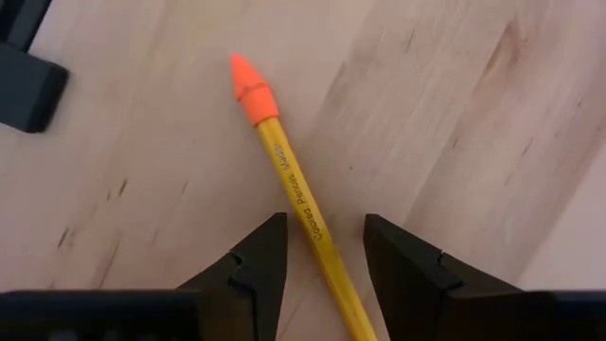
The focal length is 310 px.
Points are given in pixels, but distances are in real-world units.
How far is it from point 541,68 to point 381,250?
0.08 m

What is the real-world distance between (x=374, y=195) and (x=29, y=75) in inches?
4.67

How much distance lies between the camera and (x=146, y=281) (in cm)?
10.4

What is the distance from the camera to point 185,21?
3.99 inches

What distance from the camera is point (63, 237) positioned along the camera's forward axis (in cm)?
10.3

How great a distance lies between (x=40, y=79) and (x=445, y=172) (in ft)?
0.45

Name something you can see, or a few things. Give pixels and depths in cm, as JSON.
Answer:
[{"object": "table", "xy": [454, 123], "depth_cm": 10.4}]

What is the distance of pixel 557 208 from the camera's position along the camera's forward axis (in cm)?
10.5

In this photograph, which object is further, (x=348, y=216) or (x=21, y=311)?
(x=348, y=216)

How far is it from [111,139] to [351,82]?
0.270ft

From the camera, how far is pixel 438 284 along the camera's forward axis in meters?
0.06

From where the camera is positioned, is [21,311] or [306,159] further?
[306,159]

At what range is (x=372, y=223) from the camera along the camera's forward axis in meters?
0.10

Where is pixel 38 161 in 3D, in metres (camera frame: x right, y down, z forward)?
(-0.088, -0.004, 0.102)

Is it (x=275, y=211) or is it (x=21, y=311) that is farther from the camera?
(x=275, y=211)

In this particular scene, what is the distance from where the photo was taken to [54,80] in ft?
0.33

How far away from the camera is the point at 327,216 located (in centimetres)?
10.4

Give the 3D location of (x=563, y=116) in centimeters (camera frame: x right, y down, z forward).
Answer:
(8.9, -1.9, 10.4)
